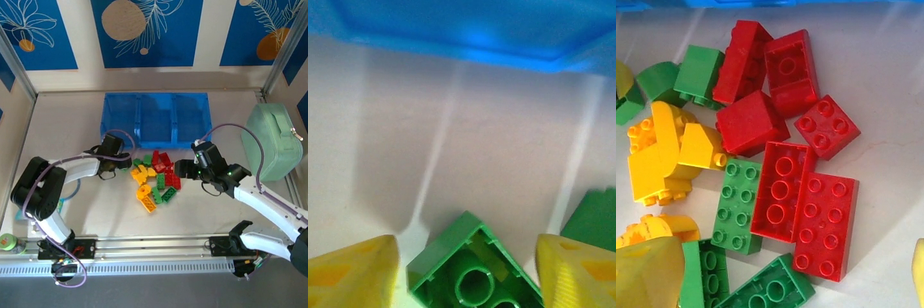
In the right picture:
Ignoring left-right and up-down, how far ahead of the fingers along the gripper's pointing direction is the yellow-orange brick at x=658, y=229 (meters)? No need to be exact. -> 0.11
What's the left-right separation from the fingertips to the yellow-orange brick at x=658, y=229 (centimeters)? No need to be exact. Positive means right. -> -10
